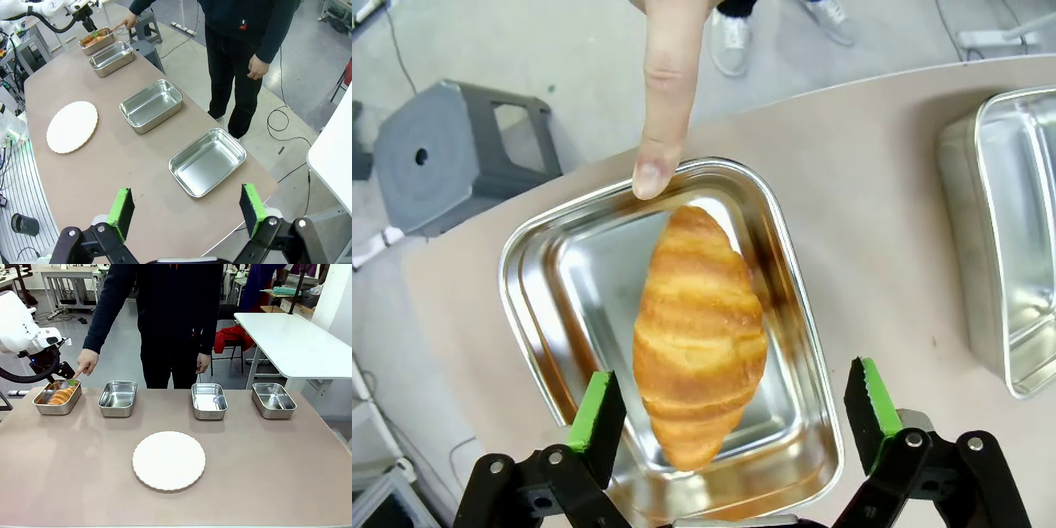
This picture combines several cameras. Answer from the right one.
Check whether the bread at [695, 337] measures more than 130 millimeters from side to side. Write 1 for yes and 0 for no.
0
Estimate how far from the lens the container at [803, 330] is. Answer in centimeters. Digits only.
17.2
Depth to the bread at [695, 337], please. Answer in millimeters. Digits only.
177
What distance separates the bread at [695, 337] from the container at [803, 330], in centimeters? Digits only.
4.8
